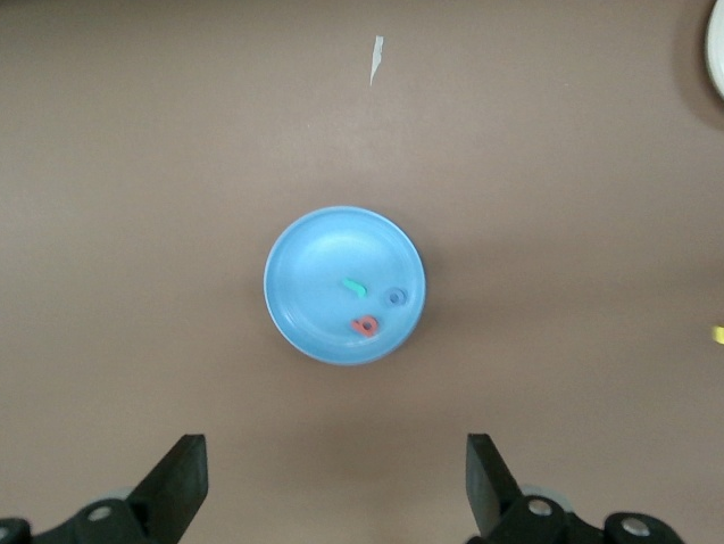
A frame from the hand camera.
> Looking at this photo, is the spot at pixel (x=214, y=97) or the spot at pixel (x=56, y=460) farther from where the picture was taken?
spot at pixel (x=56, y=460)
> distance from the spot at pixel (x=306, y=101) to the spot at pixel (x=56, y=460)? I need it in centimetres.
60.4
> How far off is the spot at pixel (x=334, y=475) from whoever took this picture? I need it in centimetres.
61.2
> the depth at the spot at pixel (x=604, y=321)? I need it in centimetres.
56.3
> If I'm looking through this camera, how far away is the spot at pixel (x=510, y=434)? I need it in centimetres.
59.4
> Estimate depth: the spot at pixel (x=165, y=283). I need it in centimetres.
57.0
